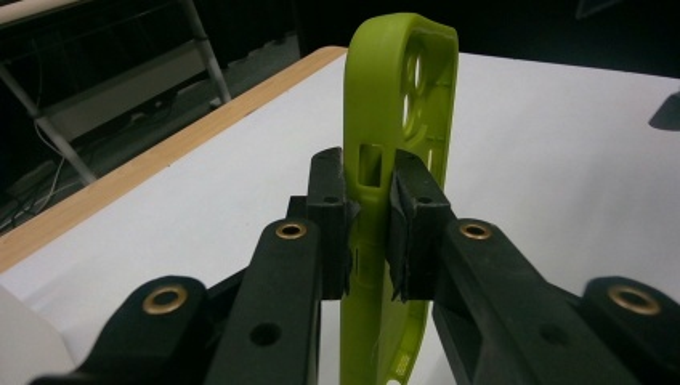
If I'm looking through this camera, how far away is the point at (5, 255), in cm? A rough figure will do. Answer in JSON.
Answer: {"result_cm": 36}
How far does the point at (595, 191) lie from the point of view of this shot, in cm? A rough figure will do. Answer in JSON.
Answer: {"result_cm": 29}
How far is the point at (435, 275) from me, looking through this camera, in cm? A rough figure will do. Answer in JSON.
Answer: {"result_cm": 8}
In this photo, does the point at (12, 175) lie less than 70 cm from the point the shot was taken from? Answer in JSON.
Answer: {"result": false}
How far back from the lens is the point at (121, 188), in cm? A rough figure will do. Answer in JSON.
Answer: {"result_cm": 42}
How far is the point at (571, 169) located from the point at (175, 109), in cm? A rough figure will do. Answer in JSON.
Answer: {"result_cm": 212}
